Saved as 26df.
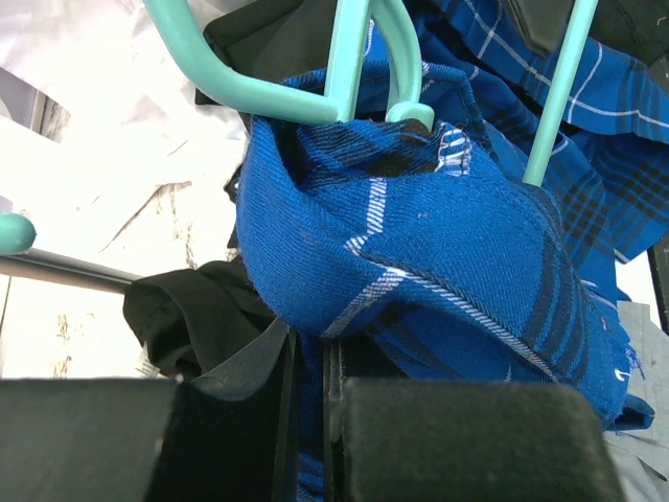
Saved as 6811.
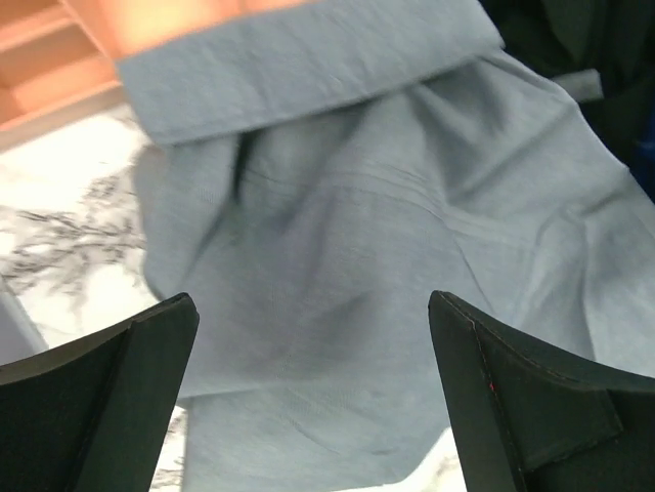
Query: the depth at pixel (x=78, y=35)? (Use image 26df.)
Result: 476 millimeters
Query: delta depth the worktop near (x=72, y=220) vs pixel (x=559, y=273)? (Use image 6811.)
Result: 48 millimeters
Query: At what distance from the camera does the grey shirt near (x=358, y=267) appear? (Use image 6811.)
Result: 176 millimeters
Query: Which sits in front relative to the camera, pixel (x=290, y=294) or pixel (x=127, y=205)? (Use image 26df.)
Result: pixel (x=290, y=294)
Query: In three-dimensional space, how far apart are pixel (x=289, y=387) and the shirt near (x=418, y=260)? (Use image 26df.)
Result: 33 millimeters
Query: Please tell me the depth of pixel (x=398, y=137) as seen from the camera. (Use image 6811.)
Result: 169 millimeters
